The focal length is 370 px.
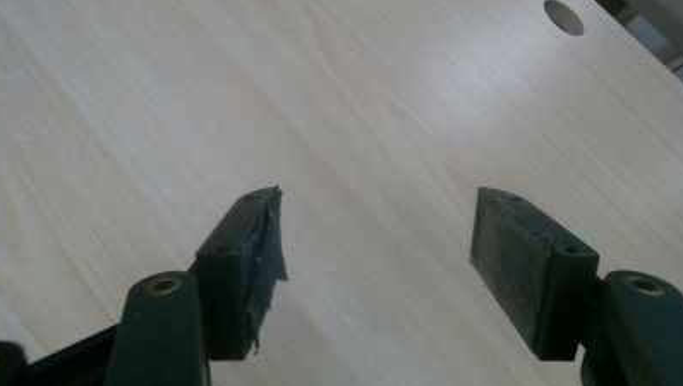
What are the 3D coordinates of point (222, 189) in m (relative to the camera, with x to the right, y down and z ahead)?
(-0.056, -0.002, 0.176)

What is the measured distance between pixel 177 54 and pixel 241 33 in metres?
0.04

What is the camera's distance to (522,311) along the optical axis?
8.3cm

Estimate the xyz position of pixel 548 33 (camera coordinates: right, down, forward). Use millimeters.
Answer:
(194, -150, 346)

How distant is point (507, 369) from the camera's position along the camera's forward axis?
0.19 meters

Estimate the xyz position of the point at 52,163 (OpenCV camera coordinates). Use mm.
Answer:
(-121, -12, 155)

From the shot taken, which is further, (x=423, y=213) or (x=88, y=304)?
(x=423, y=213)

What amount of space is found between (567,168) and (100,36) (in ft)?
1.00

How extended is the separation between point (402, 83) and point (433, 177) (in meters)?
0.07

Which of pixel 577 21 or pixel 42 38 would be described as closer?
pixel 42 38

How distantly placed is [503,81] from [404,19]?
91 mm

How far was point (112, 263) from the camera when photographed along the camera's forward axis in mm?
148

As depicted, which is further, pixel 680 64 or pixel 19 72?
pixel 680 64

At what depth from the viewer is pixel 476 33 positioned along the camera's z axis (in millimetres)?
303

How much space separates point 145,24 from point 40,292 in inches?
5.55

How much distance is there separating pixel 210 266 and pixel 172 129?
0.429ft

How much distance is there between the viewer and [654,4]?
106.4 cm

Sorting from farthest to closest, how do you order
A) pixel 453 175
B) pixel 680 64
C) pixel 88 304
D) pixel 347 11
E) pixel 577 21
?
pixel 680 64 → pixel 577 21 → pixel 347 11 → pixel 453 175 → pixel 88 304

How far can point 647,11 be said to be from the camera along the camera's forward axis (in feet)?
3.55

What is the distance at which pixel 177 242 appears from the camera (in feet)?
0.52

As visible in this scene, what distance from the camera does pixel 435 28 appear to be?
28.7cm

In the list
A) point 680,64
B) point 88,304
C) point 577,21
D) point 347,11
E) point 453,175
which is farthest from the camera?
point 680,64

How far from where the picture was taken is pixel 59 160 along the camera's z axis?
157mm
